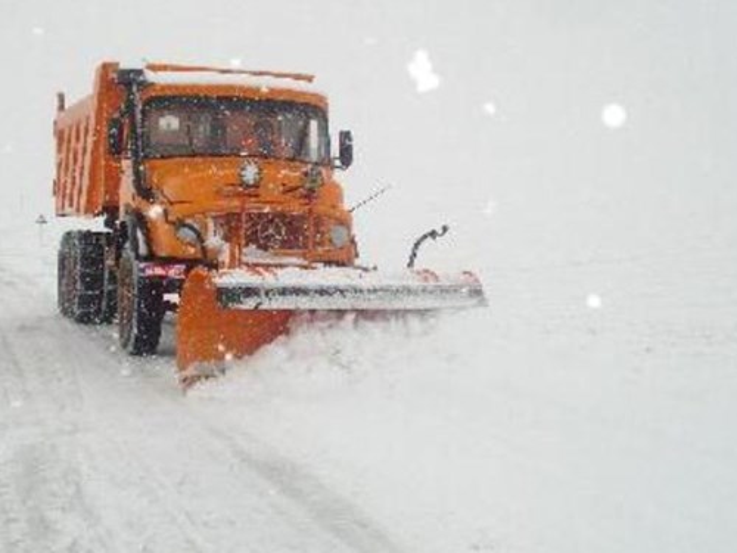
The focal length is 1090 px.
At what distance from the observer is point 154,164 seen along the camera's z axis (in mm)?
9667

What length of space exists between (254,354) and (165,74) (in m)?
3.31

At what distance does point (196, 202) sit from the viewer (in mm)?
9110

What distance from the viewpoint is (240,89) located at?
10103 millimetres

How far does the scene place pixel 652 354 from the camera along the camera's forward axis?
389 inches

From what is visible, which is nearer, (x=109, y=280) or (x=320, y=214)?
(x=320, y=214)

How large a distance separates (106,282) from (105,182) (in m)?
1.15

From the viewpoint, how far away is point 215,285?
7403mm

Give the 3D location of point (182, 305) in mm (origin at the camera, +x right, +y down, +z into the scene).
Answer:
(-1327, 210, 7722)

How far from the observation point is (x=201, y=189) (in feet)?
30.3

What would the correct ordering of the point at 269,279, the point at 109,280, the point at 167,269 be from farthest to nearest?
the point at 109,280 > the point at 167,269 > the point at 269,279

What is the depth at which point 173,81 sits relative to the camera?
9952 millimetres

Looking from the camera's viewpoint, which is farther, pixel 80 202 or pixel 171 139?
pixel 80 202

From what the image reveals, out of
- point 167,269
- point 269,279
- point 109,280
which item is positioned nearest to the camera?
point 269,279

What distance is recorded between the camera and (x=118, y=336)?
10527 millimetres

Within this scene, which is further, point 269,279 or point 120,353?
point 120,353

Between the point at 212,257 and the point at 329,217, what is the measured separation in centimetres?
110

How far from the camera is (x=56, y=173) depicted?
47.4 ft

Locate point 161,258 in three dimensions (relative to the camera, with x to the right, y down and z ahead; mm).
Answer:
(-1740, -149, 9109)

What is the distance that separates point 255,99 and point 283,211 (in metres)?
1.62

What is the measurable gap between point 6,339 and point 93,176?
6.73 ft

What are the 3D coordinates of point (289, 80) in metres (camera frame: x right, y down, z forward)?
(-0.76, -1.90, 10.54)

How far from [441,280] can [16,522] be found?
4352mm
